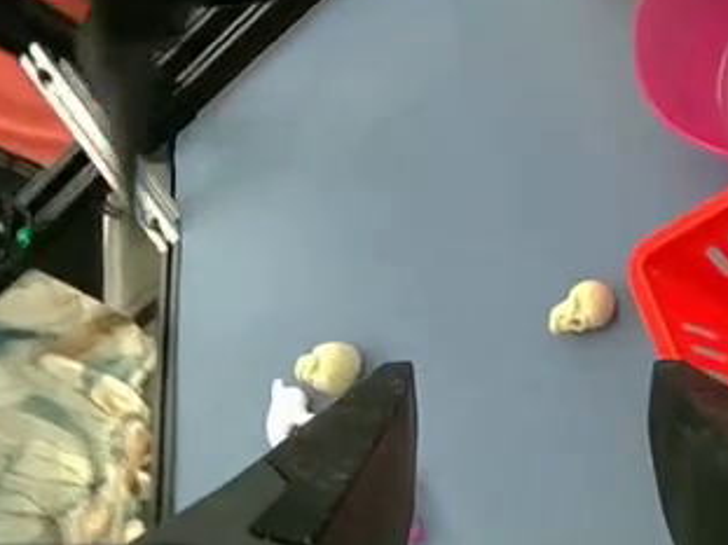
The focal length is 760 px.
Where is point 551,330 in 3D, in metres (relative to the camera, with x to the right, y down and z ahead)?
(0.070, 0.022, 0.275)

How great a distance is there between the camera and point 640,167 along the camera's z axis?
27.2 centimetres

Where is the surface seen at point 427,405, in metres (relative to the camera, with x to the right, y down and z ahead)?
(0.026, 0.054, 0.305)

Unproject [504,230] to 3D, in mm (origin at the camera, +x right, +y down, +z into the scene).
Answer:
(59, -17, 311)

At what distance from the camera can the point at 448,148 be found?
0.357 metres

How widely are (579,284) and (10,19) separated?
429 millimetres

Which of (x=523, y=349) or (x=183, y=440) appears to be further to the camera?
(x=183, y=440)

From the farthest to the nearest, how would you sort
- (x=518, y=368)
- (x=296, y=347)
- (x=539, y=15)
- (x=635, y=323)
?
1. (x=296, y=347)
2. (x=539, y=15)
3. (x=518, y=368)
4. (x=635, y=323)

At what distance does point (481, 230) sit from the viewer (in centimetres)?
32.1

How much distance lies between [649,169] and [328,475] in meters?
0.233

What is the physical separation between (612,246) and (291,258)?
19.4 cm

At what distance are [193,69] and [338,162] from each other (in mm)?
201

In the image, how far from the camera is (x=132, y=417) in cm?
216.6

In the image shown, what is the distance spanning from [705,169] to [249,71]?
36.7 centimetres

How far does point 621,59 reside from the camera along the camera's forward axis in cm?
29.9

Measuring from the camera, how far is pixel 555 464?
0.830 feet

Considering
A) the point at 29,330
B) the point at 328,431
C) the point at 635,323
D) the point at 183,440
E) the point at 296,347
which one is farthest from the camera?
the point at 29,330

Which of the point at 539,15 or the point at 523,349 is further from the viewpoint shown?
the point at 539,15

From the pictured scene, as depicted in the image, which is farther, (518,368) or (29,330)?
(29,330)

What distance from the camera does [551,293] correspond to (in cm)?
28.1

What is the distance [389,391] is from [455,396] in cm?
21.1

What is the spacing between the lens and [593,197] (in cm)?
28.3

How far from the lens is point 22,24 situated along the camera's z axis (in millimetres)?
521
